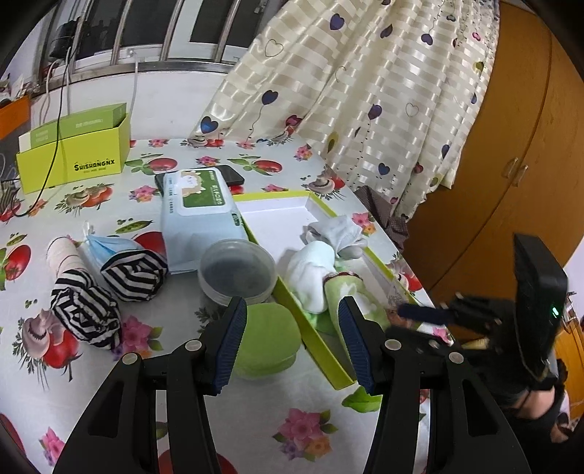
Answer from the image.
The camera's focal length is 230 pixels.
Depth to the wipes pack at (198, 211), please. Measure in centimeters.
22.2 cm or so.

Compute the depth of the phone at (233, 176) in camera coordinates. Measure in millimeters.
I'd estimate 410 mm.

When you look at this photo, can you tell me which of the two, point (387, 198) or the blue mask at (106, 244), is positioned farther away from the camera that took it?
It's point (387, 198).

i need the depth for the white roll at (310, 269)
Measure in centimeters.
Maybe 23.8 cm.

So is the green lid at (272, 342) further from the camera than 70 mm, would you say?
yes

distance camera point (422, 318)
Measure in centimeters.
I'd estimate 18.4 cm.

